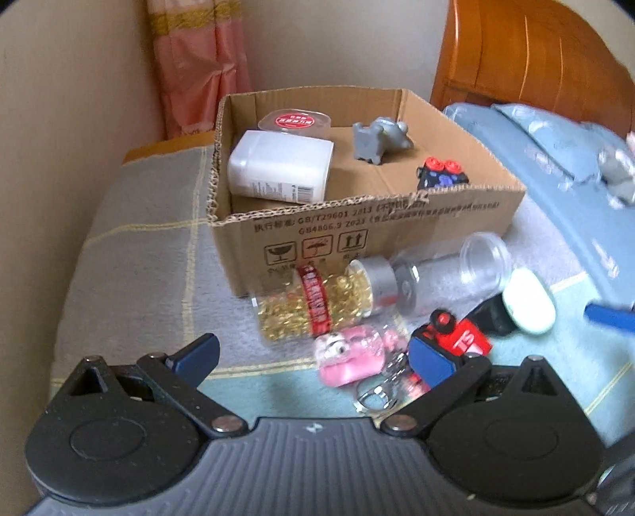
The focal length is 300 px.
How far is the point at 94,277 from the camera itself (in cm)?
21.4

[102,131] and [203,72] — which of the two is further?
[203,72]

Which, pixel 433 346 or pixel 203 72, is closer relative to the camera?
pixel 433 346

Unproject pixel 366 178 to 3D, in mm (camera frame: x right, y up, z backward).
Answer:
(52, 89, -285)

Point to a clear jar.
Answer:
(453, 274)

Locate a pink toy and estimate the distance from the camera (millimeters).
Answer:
(349, 353), 171 millimeters

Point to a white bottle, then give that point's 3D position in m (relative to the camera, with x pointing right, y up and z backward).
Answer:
(281, 166), at (-0.026, 0.080, -0.226)

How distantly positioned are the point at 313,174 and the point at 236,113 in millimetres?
179

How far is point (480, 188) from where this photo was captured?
0.598ft

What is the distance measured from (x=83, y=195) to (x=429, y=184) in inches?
17.38

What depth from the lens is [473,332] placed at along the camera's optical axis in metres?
0.173

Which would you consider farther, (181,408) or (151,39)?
(151,39)

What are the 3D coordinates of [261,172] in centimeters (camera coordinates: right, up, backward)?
(-4.2, 7.6, -22.7)

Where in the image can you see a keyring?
[376,393]

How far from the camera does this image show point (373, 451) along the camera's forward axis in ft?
0.165

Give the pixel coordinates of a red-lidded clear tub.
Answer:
(294, 119)

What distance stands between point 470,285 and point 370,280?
0.342 feet

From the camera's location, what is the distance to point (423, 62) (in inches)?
34.53

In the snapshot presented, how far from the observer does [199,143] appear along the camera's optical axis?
0.357 m

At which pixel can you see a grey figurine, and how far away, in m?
(381, 138), 0.282 m

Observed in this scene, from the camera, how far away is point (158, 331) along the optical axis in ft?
0.633

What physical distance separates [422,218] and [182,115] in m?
0.698

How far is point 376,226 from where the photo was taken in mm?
187
